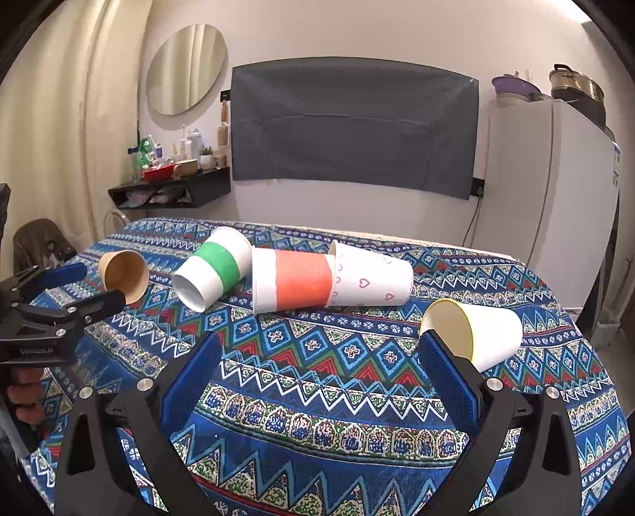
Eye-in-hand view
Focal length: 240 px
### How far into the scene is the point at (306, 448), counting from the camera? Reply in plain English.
I'd estimate 0.131 metres.

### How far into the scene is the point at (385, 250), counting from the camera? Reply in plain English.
I'd estimate 0.418 metres.

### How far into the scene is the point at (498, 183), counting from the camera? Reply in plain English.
I'd estimate 0.781 metres.

